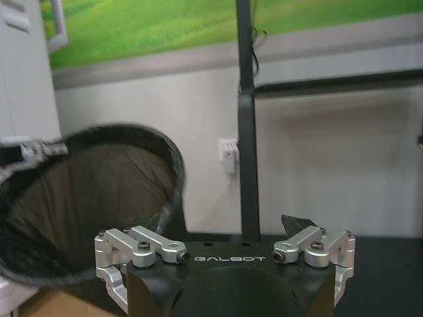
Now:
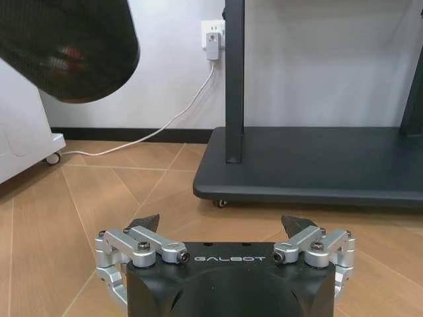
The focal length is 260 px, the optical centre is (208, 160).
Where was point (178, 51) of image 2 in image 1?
[198, 164]
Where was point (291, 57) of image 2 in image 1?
[302, 170]
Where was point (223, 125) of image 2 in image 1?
[240, 231]
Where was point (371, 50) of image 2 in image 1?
[378, 166]
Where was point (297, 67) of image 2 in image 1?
[309, 179]
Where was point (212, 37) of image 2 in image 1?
[228, 154]
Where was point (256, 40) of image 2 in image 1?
[269, 156]
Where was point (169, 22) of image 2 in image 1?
[190, 140]
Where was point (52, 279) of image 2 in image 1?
out of view
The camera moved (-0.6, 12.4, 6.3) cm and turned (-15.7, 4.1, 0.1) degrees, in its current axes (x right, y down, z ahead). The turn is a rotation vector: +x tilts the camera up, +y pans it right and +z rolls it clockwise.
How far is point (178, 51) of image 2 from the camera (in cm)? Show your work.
In image 1: (198, 164)
Lens distortion: small
Corrected for the turn = (198, 164) rotated by (15.7, -4.1, -0.1) degrees = (178, 91)
Parallax in y = 91 - 51 = 40 px
Pixels from centre = 91 - 160 = -69 px
Depth = (focal length × move down - pixels from centre × move ahead) / parallax = (260 × 12.4 - (-69) × 6.3) / 40 = (3224 - (-434.7)) / 40 = 3658.7 / 40 = 91.5 cm
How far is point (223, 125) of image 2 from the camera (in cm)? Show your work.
In image 1: (240, 231)
Lens distortion: small
Corrected for the turn = (240, 231) rotated by (15.7, -4.1, -0.1) degrees = (220, 158)
Parallax in y = 158 - 125 = 33 px
Pixels from centre = 158 - 160 = -2 px
Depth = (focal length × move down - pixels from centre × move ahead) / parallax = (260 × 12.4 - (-2) × 6.3) / 33 = (3224 - (-12.6)) / 33 = 3236.6 / 33 = 98.1 cm
